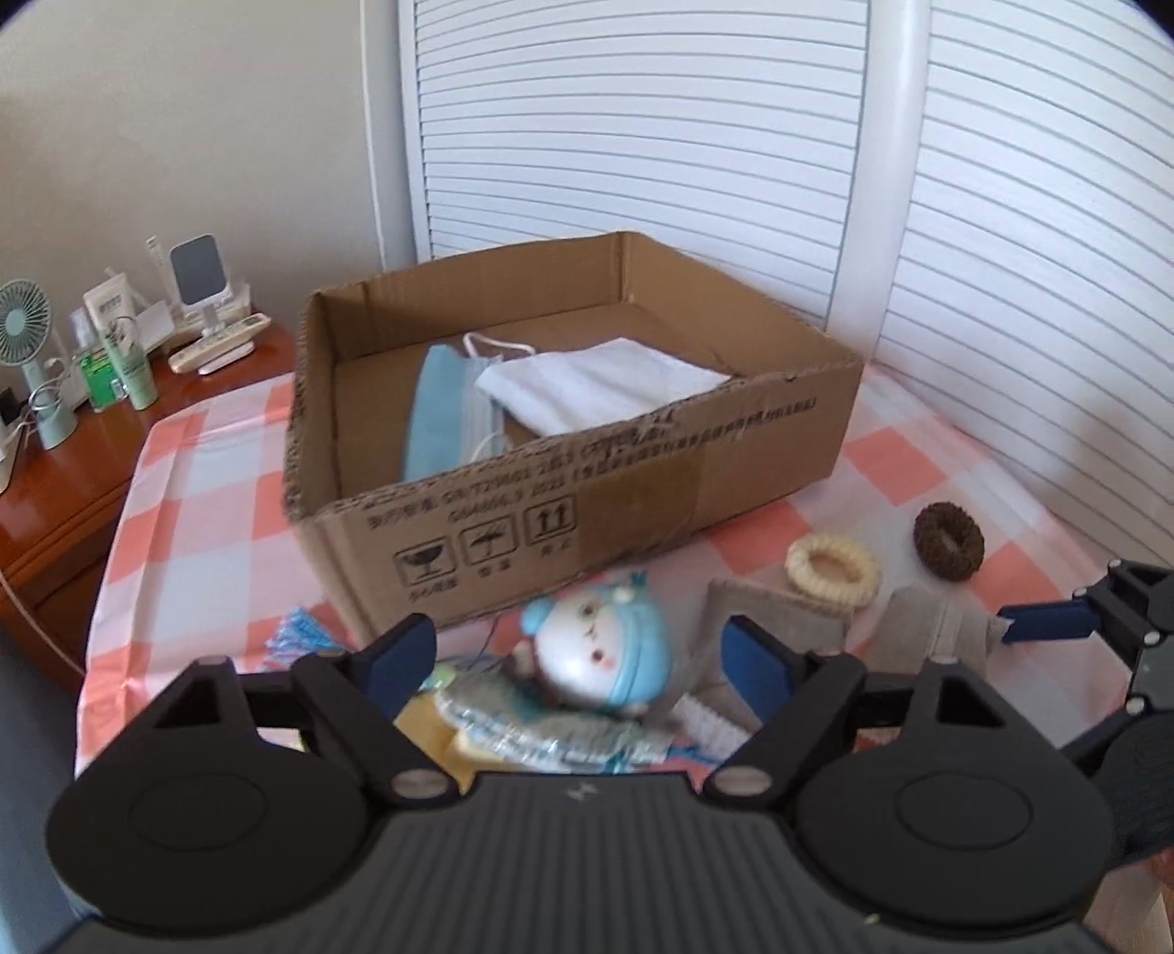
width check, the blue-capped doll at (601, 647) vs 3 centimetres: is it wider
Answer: Yes
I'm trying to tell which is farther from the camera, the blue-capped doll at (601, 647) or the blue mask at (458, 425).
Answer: blue mask
